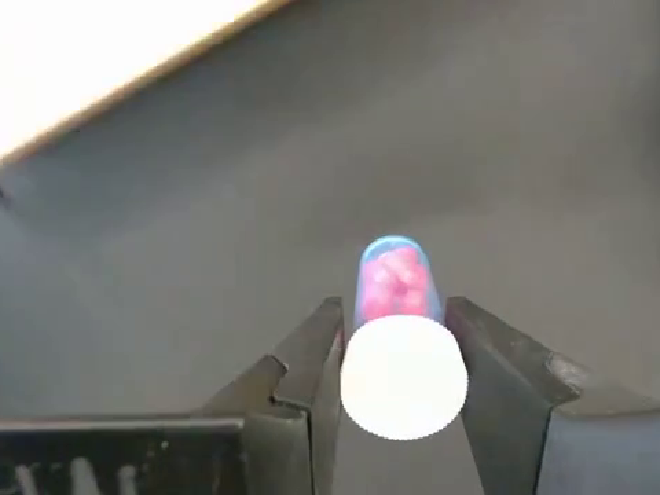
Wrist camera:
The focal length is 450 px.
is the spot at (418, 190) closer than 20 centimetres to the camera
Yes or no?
No
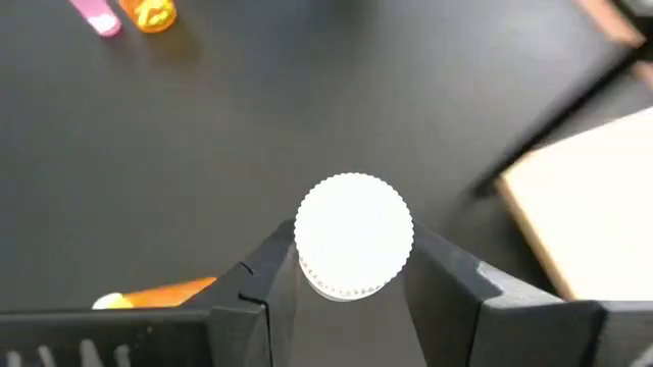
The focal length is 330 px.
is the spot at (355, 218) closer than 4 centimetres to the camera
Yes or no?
No
